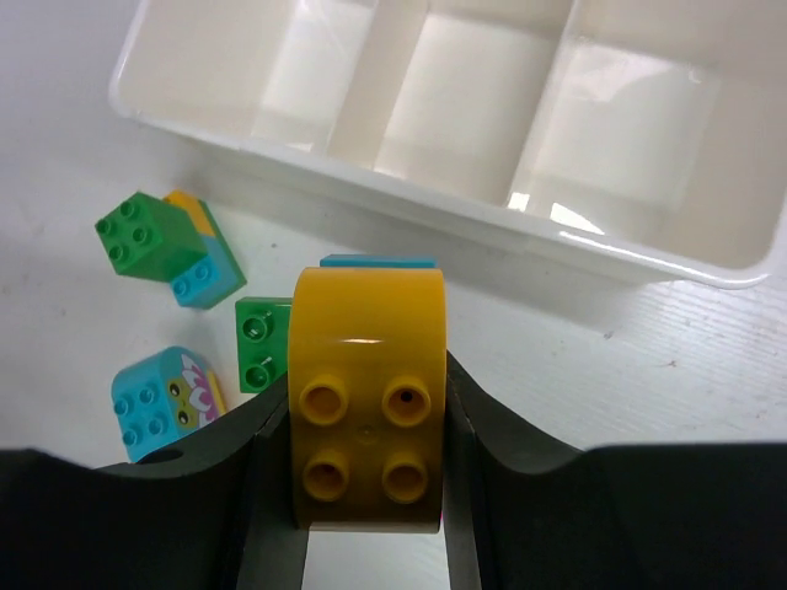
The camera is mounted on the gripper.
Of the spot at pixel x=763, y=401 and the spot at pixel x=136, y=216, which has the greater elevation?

the spot at pixel x=136, y=216

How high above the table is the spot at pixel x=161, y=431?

6.1 cm

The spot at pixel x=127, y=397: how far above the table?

6.0 cm

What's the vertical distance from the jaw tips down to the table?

12.5 cm

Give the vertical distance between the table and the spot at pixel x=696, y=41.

1.8 cm

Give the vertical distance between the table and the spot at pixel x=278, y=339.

12.8 cm

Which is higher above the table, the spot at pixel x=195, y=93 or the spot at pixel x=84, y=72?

the spot at pixel x=195, y=93

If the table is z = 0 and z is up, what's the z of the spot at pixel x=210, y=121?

3.5 cm

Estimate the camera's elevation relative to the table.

27.0 cm

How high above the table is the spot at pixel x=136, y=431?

6.1 cm

